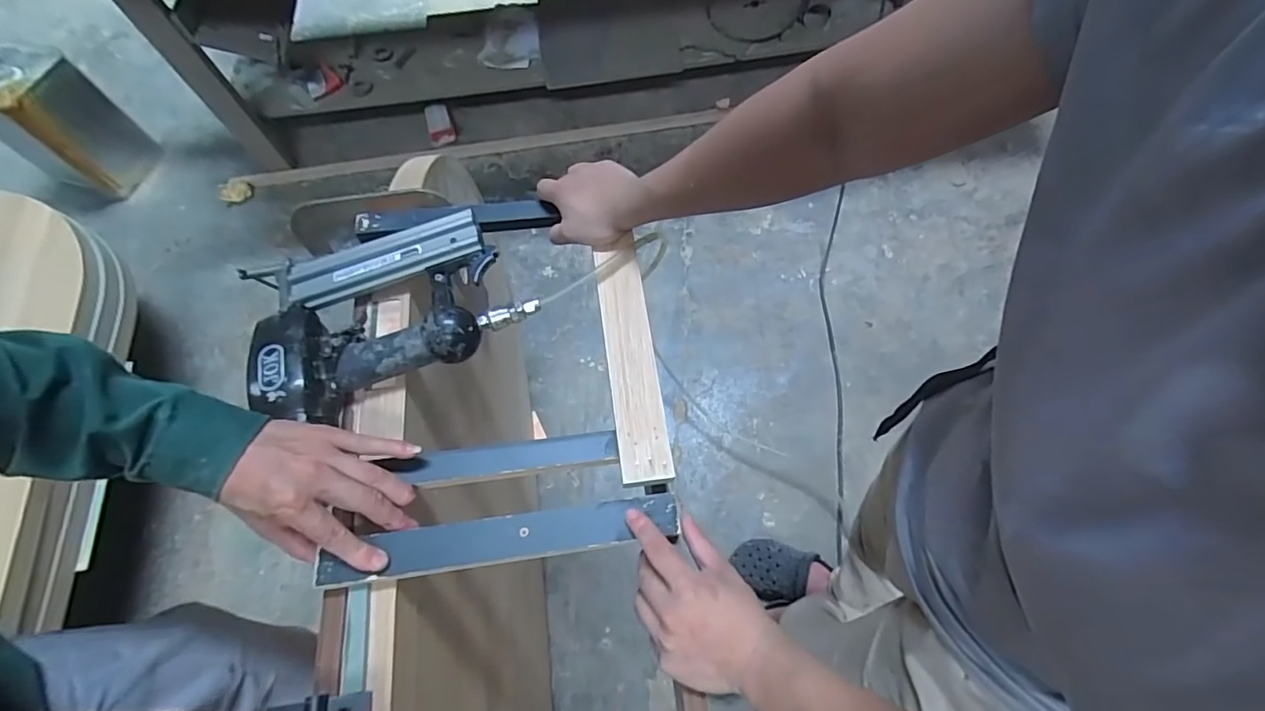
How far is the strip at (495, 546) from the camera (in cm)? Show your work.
Edges: (315, 566), (678, 514)
Real span: about 30.1 cm
Span in the image = sqrt((678 - 315)^2 + (566 - 514)^2) = 367 px
Focal length: about 540 px
Depth = focal length * real span / span in the image = 540 * 30.1 / 367 = 44.3 cm
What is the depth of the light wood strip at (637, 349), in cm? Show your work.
Edges: (610, 250), (650, 485)
Real span: about 22.1 cm
Span in the image = sqrt((650 - 610)^2 + (485 - 250)^2) = 238 px
Depth = focal length * real span / span in the image = 540 * 22.1 / 238 = 50.1 cm
